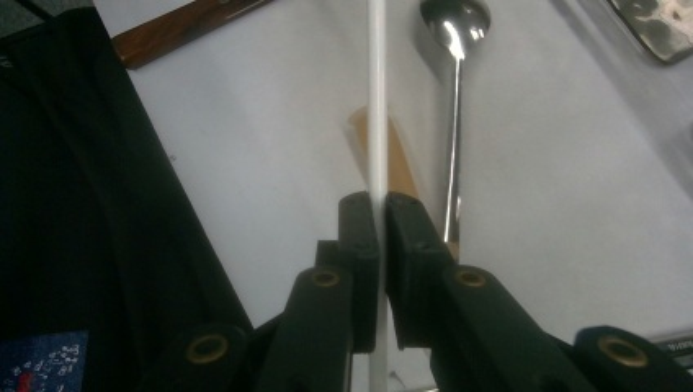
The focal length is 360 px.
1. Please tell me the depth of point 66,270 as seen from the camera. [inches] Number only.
7.7
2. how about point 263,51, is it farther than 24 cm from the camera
No
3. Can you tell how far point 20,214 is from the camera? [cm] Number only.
19.1
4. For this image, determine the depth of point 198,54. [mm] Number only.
186
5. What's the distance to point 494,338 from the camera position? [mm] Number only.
50
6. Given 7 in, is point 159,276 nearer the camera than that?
No
